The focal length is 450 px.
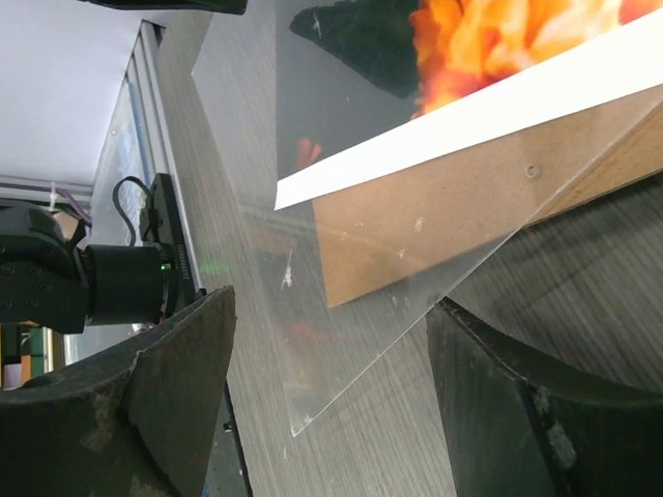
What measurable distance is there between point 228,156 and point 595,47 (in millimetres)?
246

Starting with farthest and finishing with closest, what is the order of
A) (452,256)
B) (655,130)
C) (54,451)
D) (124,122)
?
(124,122)
(452,256)
(655,130)
(54,451)

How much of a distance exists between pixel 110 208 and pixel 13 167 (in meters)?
0.16

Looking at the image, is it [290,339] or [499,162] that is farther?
[290,339]

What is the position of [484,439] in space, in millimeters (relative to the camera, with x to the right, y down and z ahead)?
(31, 39, 90)

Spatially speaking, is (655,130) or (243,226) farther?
(243,226)

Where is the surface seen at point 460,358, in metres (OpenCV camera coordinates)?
(0.031, 0.026, 0.106)

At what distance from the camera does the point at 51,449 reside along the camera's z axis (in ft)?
0.18

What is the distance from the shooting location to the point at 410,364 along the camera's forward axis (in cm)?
17.5

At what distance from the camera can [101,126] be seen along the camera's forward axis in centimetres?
59.6

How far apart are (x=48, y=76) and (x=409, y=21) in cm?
51.8

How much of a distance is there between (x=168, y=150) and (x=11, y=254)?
0.17 m

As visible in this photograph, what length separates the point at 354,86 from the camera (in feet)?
0.64

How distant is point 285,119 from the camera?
249 millimetres

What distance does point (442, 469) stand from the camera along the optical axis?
0.16 metres

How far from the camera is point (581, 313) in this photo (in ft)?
0.41

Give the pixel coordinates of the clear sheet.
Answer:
(351,353)

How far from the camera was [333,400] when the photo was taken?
0.21 m
